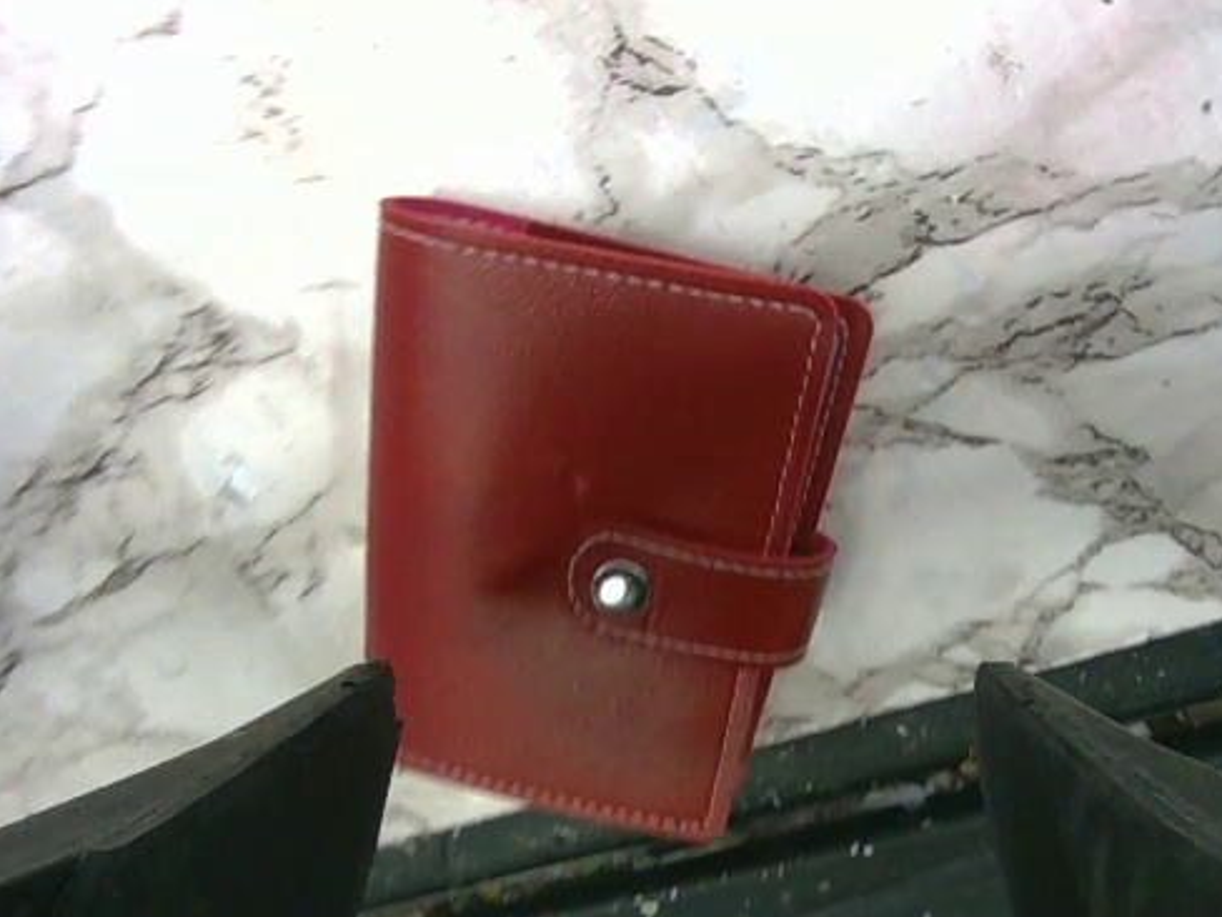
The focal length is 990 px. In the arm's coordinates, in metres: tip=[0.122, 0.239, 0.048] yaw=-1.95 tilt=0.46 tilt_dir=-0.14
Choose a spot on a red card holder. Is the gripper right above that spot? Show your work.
Red card holder: at (609, 419)
Spot straight below the gripper: (700, 633)
Offset right in the image ≈ -0.014 m
Offset up in the image ≈ 0.037 m
Image right, in the arm's axes = (cos(yaw), sin(yaw)) = (cos(-1.95), sin(-1.95)) = (-0.370, -0.929)
Image up, in the arm's axes = (-sin(yaw), cos(yaw)) = (0.929, -0.370)
Move = offset right * image right + offset up * image up = -0.014 * (-0.370, -0.929) + 0.037 * (0.929, -0.370) = (0.040, -0.001) m
Target = tip + move = (0.122, 0.239) + (0.040, -0.001) = (0.162, 0.238) m
Length of the move = sqrt(0.040^2 + (-0.001)^2) = 0.040 m
Lined up (within 0.02 m)? 0.040 >= 0.02, so no
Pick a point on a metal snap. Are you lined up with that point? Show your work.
Metal snap: at (622, 587)
Spot straight below the gripper: (700, 633)
Offset right in the image ≈ -0.013 m
Offset up in the image ≈ 0.009 m
Image right, in the arm's axes = (cos(yaw), sin(yaw)) = (cos(-1.95), sin(-1.95)) = (-0.370, -0.929)
Image up, in the arm's axes = (-sin(yaw), cos(yaw)) = (0.929, -0.370)
Move = offset right * image right + offset up * image up = -0.013 * (-0.370, -0.929) + 0.009 * (0.929, -0.370) = (0.013, 0.009) m
Target = tip + move = (0.122, 0.239) + (0.013, 0.009) = (0.135, 0.248) m
Length of the move = sqrt(0.013^2 + 0.009^2) = 0.016 m
Lined up (within 0.02 m)? 0.016 < 0.02, so yes
